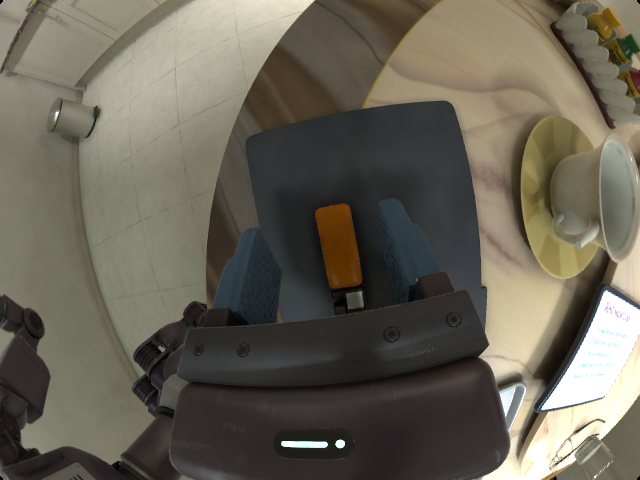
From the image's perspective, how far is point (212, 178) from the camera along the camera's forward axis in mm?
975

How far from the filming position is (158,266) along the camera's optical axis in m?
1.085

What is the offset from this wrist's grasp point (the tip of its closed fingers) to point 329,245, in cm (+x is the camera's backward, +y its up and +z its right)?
(-3.3, -0.4, 0.4)

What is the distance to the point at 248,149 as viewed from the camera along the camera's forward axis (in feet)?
0.568

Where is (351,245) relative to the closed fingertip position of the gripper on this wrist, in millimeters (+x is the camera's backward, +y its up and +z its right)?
(-31, -4, 19)

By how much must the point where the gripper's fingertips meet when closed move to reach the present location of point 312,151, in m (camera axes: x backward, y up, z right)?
(-0.036, 0.065, -0.008)

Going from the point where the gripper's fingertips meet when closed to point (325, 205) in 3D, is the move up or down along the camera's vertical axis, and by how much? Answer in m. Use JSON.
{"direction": "up", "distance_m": 0.025}

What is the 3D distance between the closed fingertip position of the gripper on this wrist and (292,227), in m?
0.052

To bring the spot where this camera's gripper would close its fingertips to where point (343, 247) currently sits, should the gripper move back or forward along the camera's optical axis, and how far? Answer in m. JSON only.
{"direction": "forward", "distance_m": 0.032}

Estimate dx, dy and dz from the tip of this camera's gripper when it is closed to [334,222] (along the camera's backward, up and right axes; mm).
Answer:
(-31, 12, 7)

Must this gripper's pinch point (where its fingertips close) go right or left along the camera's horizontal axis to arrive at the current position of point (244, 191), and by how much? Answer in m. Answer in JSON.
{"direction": "left", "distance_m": 0.063}

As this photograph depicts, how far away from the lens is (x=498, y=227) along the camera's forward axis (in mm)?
160

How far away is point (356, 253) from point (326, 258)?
0.069 ft

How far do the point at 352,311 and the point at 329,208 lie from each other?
0.076 metres

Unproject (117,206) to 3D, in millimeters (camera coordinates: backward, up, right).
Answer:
(-1082, 204, -1233)

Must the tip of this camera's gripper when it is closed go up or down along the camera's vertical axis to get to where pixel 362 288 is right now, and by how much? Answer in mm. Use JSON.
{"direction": "down", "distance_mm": 34}

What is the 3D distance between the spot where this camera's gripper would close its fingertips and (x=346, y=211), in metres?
0.038

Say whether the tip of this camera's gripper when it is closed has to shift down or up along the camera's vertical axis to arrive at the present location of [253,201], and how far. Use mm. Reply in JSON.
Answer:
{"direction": "up", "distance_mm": 30}

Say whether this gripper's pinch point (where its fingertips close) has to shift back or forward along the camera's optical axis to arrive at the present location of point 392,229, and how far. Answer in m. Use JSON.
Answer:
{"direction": "back", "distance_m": 0.034}
